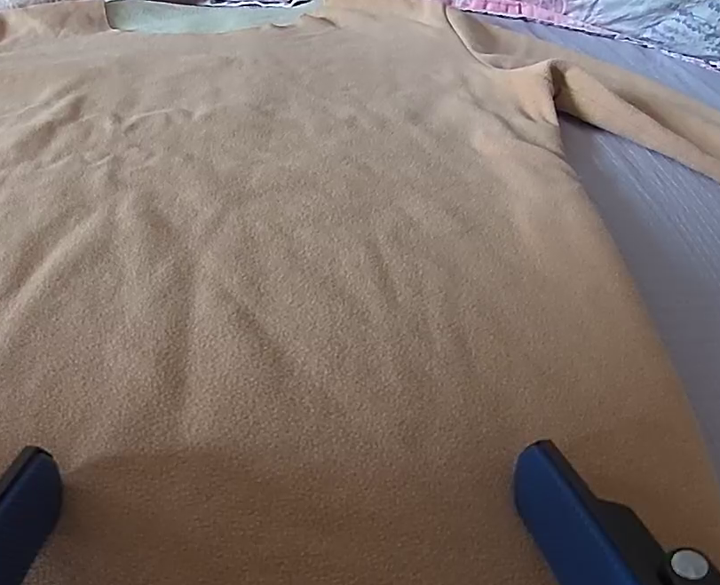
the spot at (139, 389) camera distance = 126 mm
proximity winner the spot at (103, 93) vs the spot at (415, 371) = the spot at (415, 371)
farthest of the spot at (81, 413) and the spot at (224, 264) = the spot at (224, 264)
